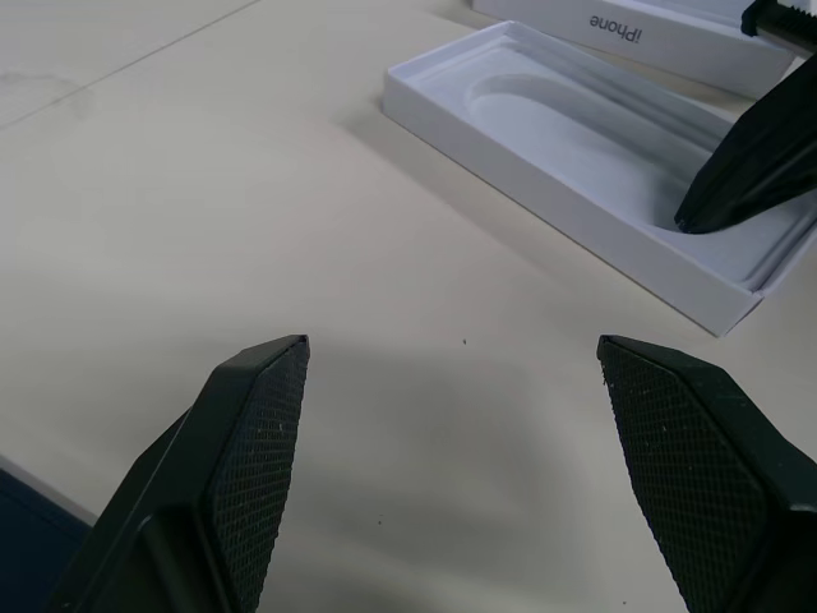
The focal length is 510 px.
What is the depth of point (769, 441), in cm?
6.3
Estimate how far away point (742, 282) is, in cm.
17.0
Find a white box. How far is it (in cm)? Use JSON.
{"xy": [594, 147], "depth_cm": 21.1}
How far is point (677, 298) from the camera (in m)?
0.165
